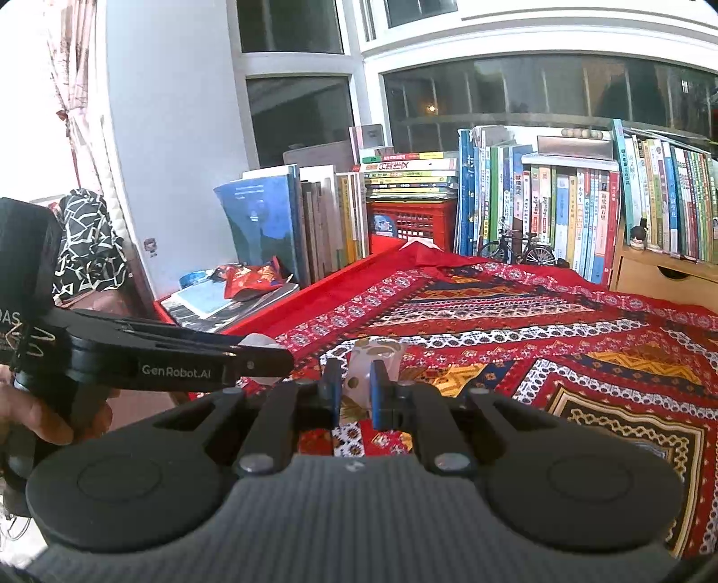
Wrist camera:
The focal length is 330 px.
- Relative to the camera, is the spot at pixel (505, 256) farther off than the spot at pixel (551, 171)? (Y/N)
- Y.
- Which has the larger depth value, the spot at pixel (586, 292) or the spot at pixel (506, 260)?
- The spot at pixel (506, 260).
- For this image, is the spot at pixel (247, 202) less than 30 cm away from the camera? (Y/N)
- N.
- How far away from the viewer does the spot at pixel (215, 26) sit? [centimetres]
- Around 55.8 cm.
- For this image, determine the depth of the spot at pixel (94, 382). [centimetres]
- Around 10.7 cm.
